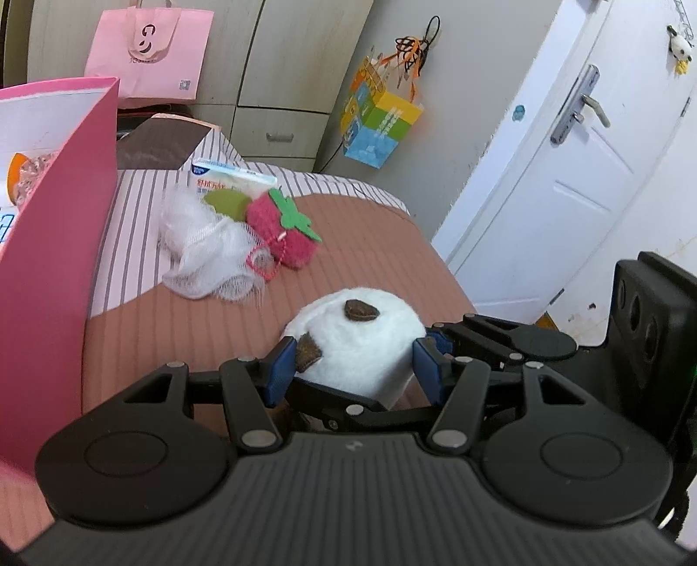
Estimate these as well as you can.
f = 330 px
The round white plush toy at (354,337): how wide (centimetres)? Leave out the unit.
6.2
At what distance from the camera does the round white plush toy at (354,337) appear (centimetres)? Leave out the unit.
14.6
